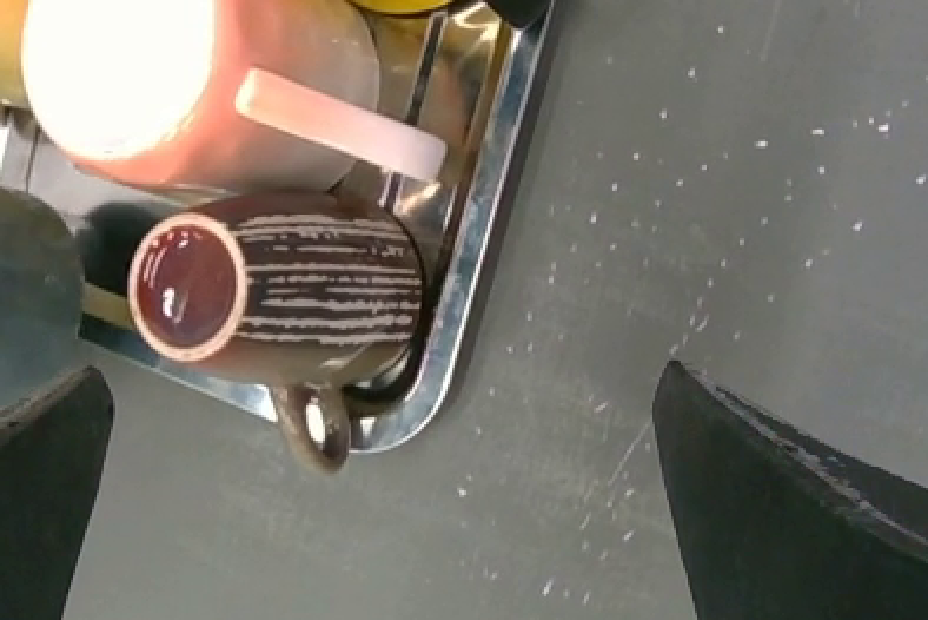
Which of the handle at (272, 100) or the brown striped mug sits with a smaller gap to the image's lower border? the brown striped mug
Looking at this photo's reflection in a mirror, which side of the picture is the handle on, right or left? right
